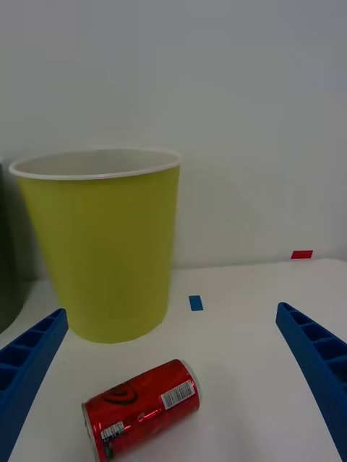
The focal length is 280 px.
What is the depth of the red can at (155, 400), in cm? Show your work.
Physical span ≈ 10.1 cm
Edges: (89, 435), (194, 381)
Span in the image = √((194 − 89)² + (435 − 381)²) = 118 px
Depth = focal length × physical span / span in the image = 280 × 10.1 / 118 = 24.0 cm
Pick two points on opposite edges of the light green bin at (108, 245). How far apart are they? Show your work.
Physical span ≈ 27.7 cm
Edges: (95, 149), (95, 341)
Span in the image = 341 − 149 = 192 px
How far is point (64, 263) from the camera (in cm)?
32.9
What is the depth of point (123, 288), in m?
0.345
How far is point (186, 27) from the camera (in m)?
0.375
